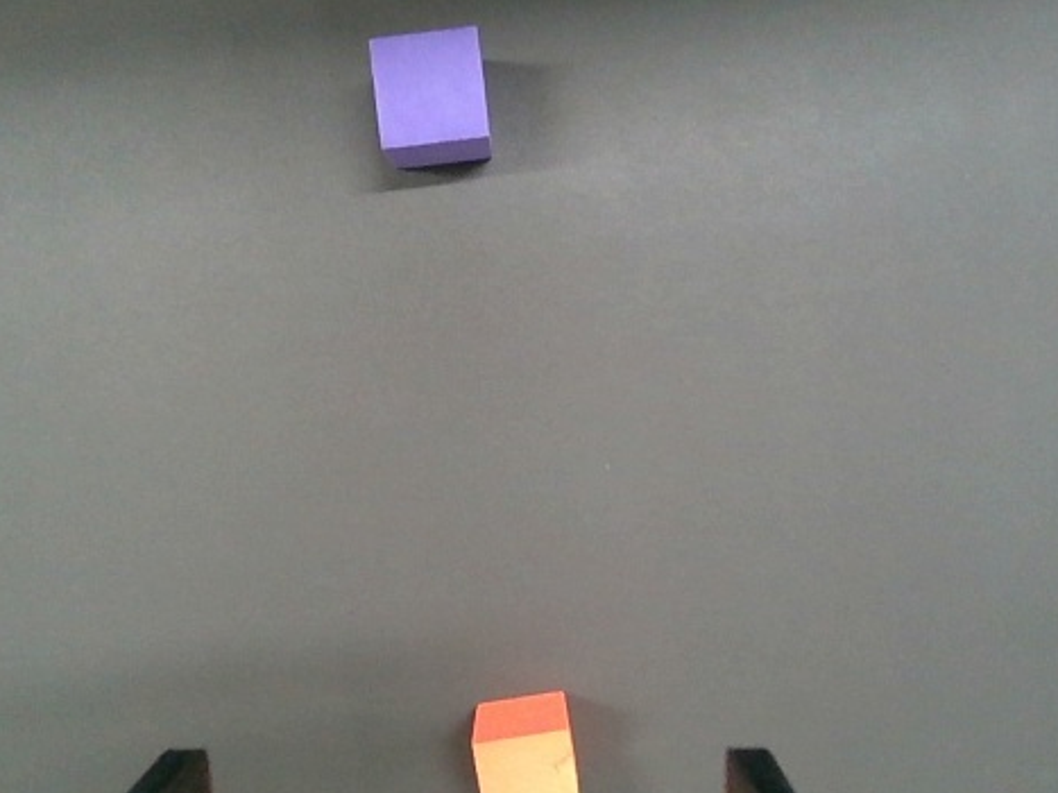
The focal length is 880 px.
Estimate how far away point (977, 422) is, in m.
0.57
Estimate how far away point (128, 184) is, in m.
0.55
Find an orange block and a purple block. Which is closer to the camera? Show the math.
Orange block: pixel (526, 766), depth: about 54.8 cm
Purple block: pixel (429, 91), depth: about 49.2 cm
Depths: 49.2 < 54.8
Closer: purple block
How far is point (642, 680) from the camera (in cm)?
59.8
